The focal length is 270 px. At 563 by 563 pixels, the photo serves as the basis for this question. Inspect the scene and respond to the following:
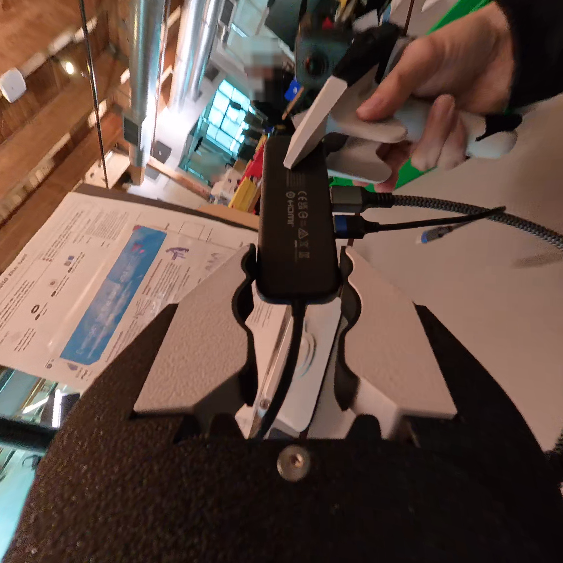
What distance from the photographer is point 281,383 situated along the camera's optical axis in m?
0.120

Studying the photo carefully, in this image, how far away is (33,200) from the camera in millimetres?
4583

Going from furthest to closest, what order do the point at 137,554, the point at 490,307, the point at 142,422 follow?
the point at 490,307, the point at 142,422, the point at 137,554

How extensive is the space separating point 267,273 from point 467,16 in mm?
205

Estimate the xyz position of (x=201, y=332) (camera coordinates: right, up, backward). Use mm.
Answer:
(-24, -15, -85)

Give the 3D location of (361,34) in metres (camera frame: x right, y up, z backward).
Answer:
(0.052, 0.160, -0.170)

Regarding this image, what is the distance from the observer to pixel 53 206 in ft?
15.404

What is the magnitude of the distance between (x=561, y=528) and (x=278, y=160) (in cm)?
17.3

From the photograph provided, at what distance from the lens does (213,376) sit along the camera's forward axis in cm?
7.1

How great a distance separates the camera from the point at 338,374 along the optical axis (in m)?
0.076

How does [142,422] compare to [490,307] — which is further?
[490,307]

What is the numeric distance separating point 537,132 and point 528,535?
1.331ft

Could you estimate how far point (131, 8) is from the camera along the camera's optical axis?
10.968ft

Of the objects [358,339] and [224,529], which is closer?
[224,529]

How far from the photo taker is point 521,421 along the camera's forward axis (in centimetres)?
5.8

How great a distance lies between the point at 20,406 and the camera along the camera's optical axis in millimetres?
5295

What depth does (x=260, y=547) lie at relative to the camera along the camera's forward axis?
4.2 cm

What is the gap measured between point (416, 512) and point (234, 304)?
70mm

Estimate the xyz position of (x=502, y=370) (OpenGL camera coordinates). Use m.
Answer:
(0.189, -0.075, -0.223)

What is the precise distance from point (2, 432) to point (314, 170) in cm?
76.4

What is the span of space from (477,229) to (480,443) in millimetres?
323

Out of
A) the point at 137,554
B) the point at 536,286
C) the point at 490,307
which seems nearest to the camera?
the point at 137,554

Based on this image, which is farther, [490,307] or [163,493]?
[490,307]
